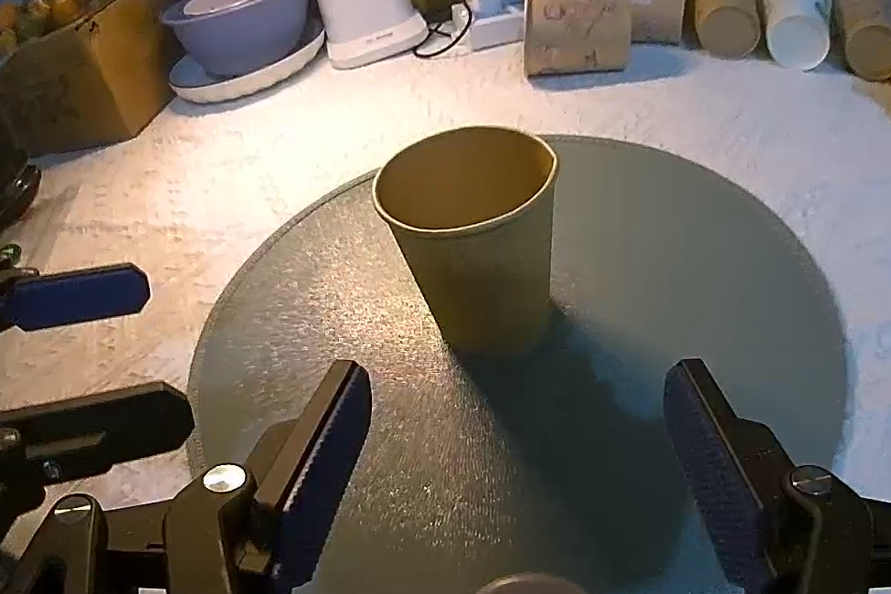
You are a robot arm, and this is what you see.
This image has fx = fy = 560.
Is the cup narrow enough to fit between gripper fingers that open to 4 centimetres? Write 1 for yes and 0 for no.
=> 0
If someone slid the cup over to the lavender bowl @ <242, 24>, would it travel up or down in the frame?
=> up
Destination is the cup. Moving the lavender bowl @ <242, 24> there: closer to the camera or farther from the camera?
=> closer
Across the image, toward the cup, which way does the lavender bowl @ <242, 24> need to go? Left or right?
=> right
